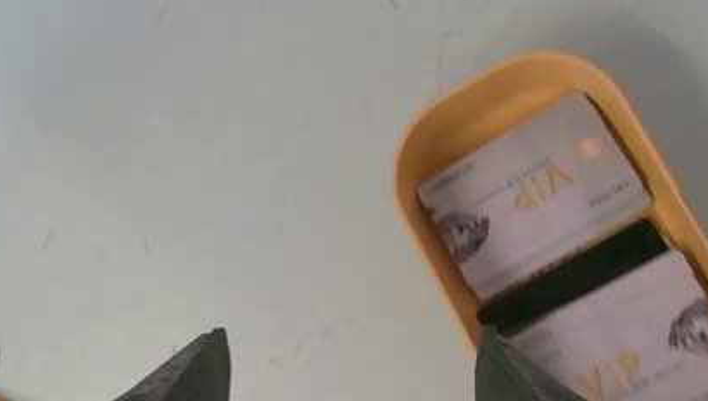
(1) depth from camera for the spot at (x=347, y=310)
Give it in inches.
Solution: 14.3
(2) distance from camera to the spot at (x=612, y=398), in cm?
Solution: 30.5
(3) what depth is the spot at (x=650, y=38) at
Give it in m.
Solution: 0.342
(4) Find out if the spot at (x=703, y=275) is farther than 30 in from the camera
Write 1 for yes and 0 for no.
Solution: 0
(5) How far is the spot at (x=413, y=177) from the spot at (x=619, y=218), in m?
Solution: 0.091
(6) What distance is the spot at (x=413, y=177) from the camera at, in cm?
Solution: 34.2
